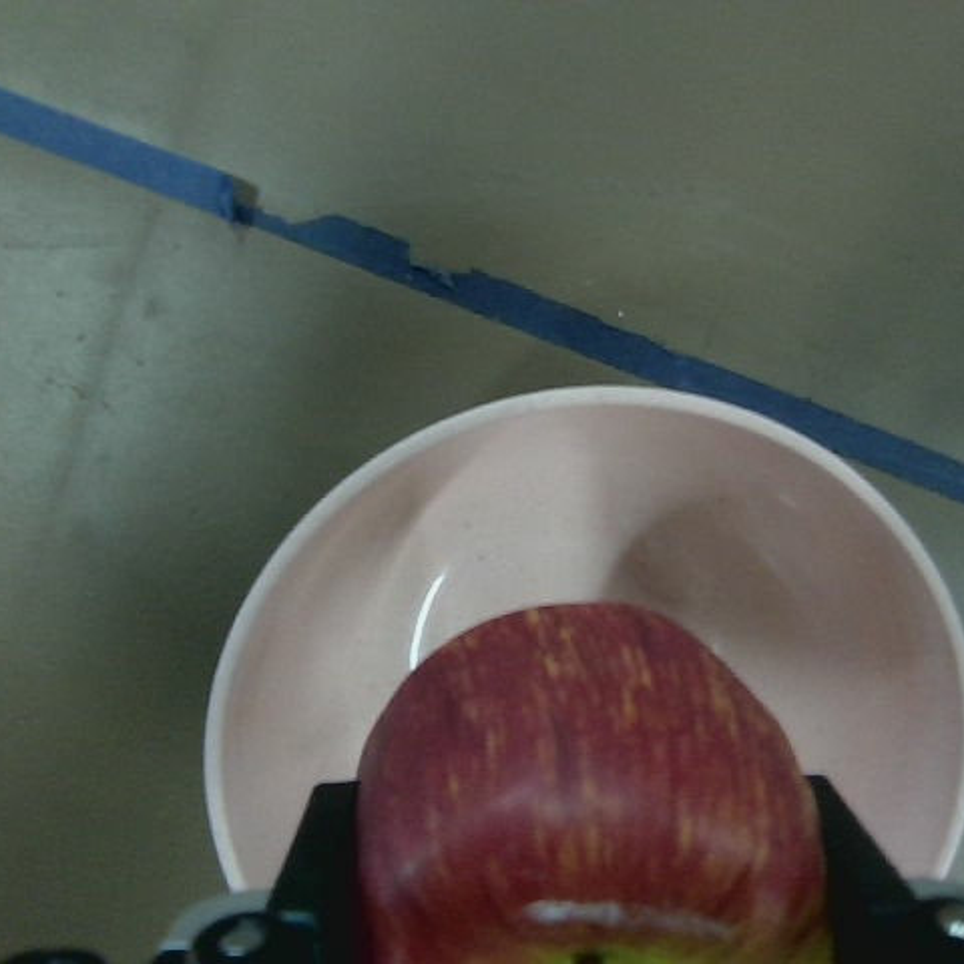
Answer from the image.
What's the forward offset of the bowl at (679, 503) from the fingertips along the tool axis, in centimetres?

I'd say 7.5 centimetres.

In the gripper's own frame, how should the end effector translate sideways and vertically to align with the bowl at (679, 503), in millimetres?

It's 33 millimetres to the right and 45 millimetres up in the gripper's frame.

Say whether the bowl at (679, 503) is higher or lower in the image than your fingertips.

The bowl at (679, 503) is higher in the image.

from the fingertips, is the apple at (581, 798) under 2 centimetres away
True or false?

False.

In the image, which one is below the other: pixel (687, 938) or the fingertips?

In the image, pixel (687, 938) is below the fingertips.

